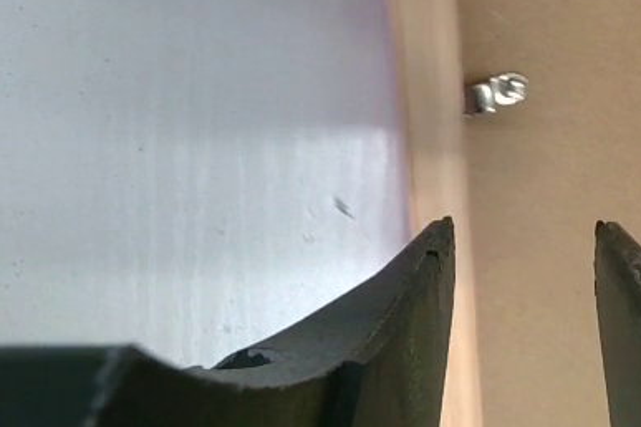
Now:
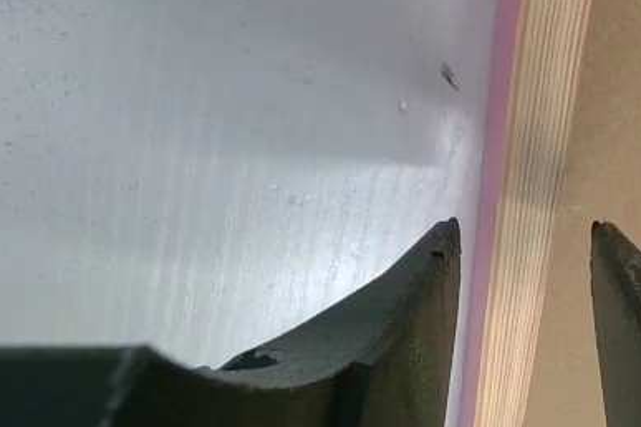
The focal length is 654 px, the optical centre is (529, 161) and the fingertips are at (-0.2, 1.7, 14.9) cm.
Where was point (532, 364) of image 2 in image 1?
out of view
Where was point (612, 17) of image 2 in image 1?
[490, 148]
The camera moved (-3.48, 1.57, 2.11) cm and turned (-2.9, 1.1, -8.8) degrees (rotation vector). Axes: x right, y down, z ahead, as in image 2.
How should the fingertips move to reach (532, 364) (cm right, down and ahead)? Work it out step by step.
In image 1: out of view, so can't triangulate
Estimated depth ≈ 20.6 cm
Right of the camera = (x - centre x) * depth / focal length = (532 - 529) * 20.6 / 654 = 0.1 cm
Down from the camera = (y - centre y) * depth / focal length = (364 - 161) * 20.6 / 654 = 6.4 cm
From the fingertips = (right, down, depth) - fingertips = (0.1, 6.4, 20.6) - (-0.2, 1.7, 14.9) = (0.3, 4.7, 5.7) cm
Between the fingers? no
